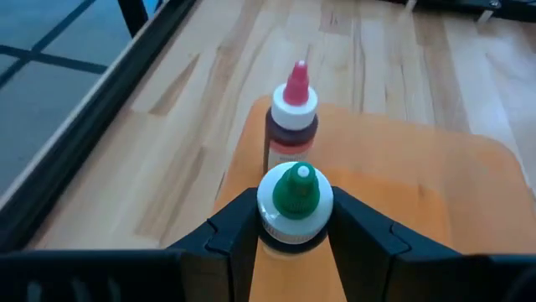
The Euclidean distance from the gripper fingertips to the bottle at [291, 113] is 6 centimeters.
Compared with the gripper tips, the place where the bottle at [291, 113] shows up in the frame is higher.
